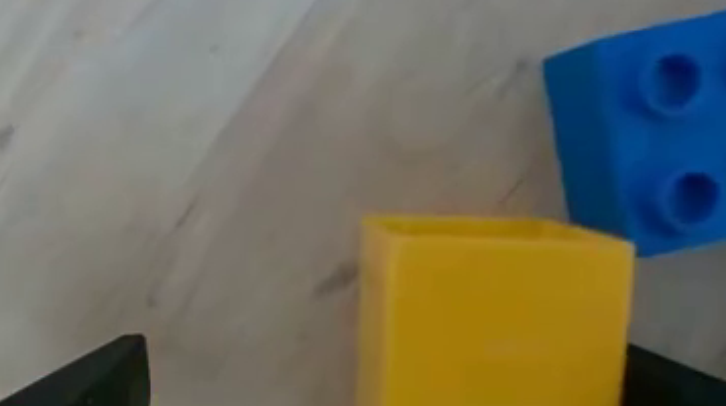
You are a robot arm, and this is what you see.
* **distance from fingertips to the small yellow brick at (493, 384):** 3.0 centimetres
